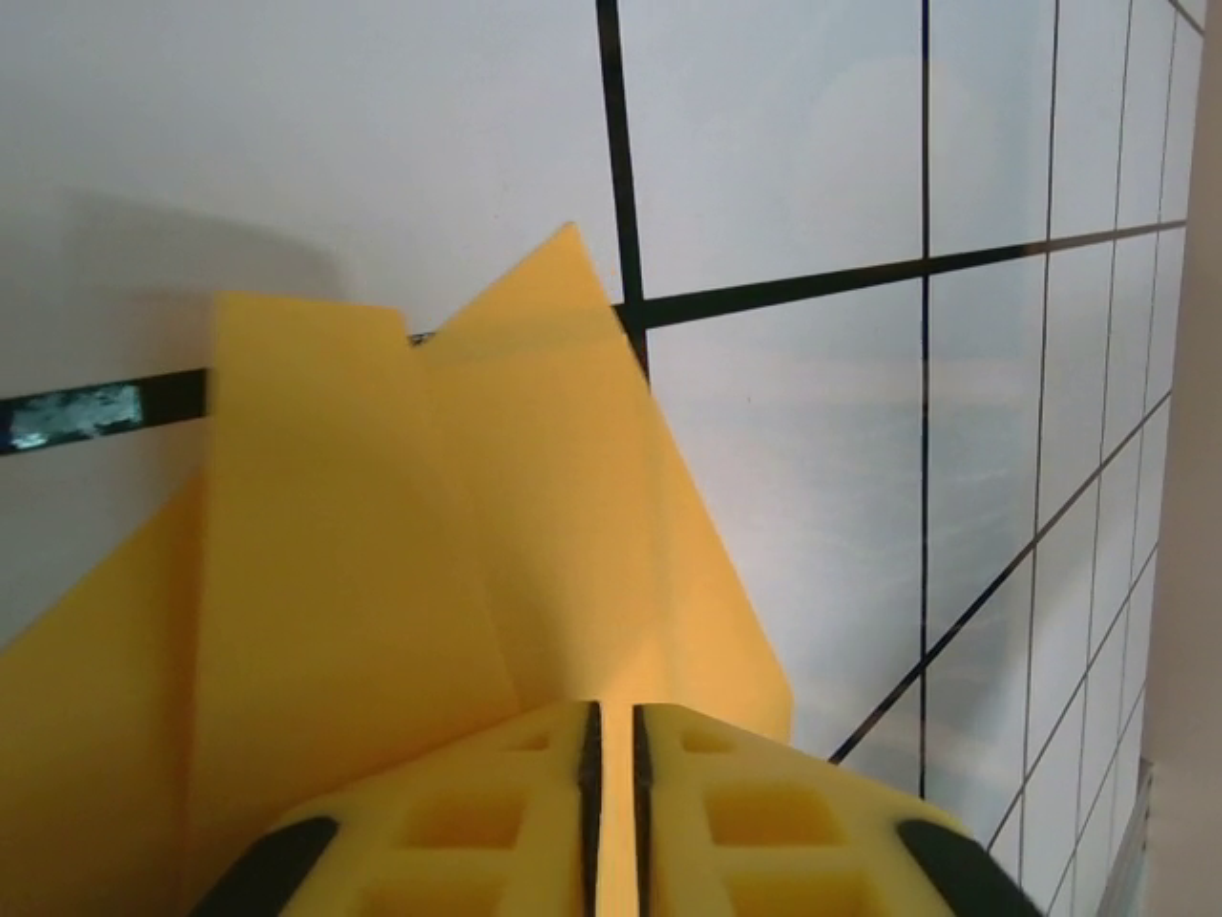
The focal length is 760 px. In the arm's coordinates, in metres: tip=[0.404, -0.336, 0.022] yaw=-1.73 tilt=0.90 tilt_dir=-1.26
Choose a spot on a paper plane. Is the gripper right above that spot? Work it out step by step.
Paper plane: at (480, 554)
Going straight down, the gripper lands at: (566, 716)
Offset right in the picture ≈ -0.014 m
Offset up in the picture ≈ 0.024 m
Picture right, in the arm's axes = (cos(yaw), sin(yaw)) = (cos(-1.73), sin(-1.73)) = (-0.159, -0.987)
Picture up, in the arm's axes = (-sin(yaw), cos(yaw)) = (0.987, -0.159)
Move = offset right × picture right + offset up × picture up = -0.014 × (-0.159, -0.987) + 0.024 × (0.987, -0.159) = (0.026, 0.010) m
Goal = tip + move = (0.404, -0.336) + (0.026, 0.010) = (0.430, -0.326) m
Length of the move = √(0.026² + 0.010²) = 0.028 m
Lined up (within 0.02 m)? 0.028 ≥ 0.02, so no
